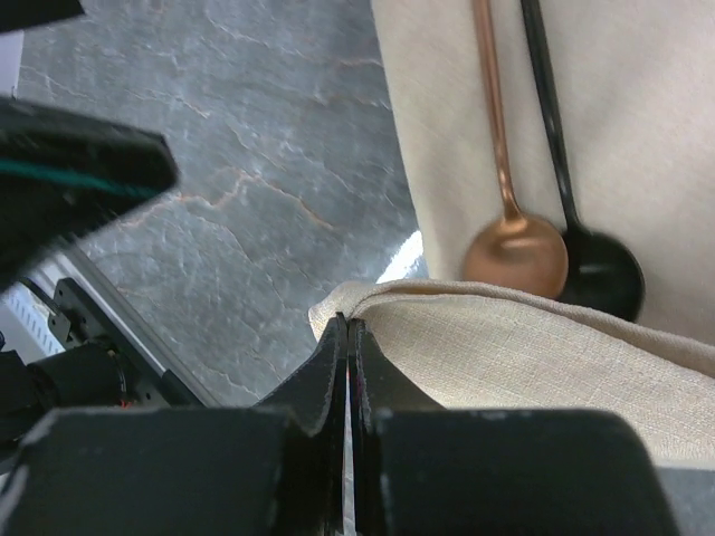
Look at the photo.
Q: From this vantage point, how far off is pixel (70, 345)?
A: 16.7 inches
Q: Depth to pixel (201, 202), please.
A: 12.4 inches
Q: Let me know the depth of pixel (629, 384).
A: 5.5 inches
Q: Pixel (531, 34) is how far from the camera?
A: 7.5 inches
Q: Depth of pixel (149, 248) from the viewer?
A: 14.0 inches
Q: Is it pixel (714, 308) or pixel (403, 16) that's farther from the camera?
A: pixel (403, 16)
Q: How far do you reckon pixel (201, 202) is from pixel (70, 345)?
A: 9.2 inches
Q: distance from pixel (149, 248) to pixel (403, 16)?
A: 10.3 inches
